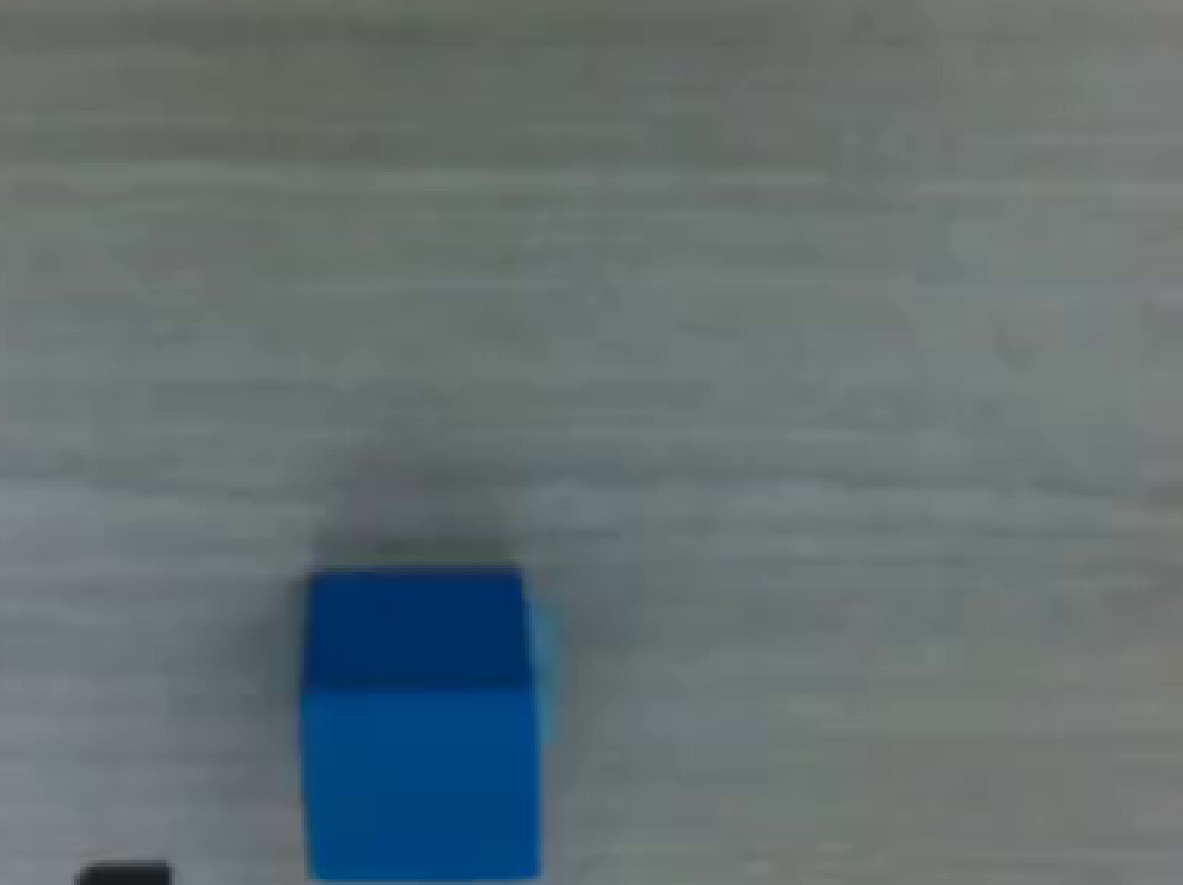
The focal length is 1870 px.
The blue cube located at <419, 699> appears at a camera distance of 0.200 metres.
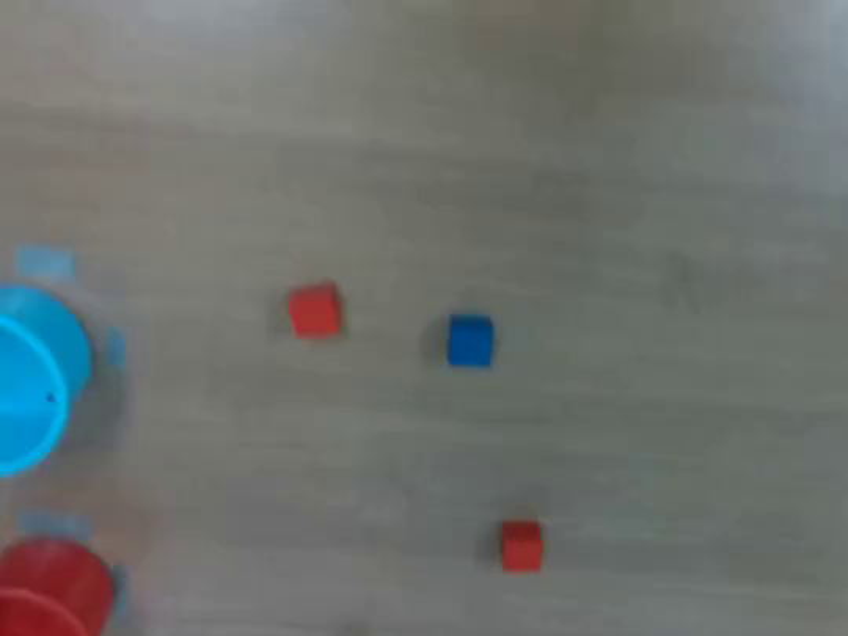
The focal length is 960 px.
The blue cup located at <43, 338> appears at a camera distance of 0.513 metres.
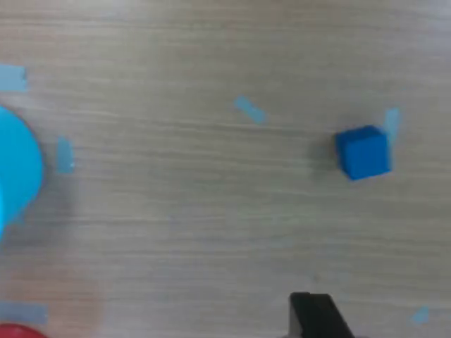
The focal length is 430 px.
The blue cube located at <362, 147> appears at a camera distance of 0.262 metres.
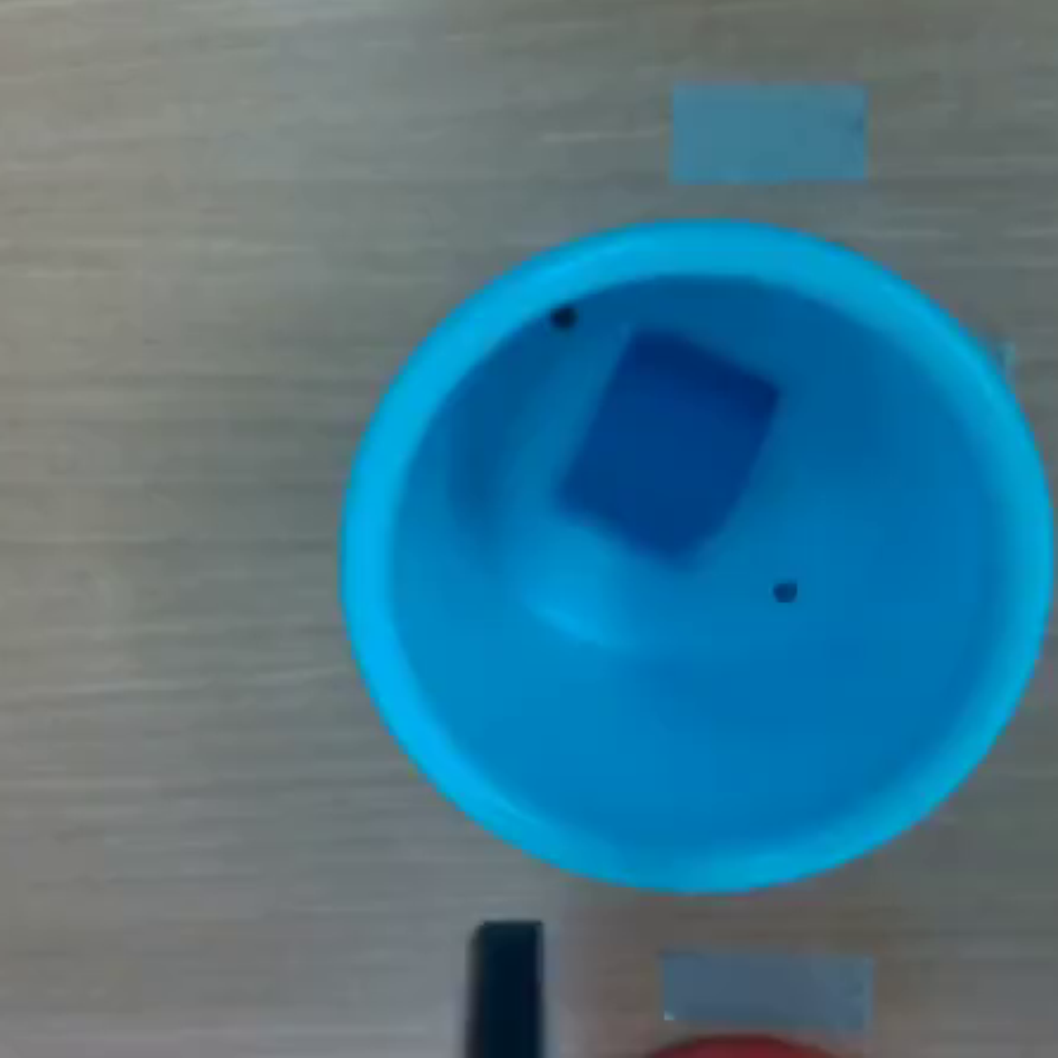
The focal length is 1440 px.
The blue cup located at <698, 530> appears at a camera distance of 0.271 metres.
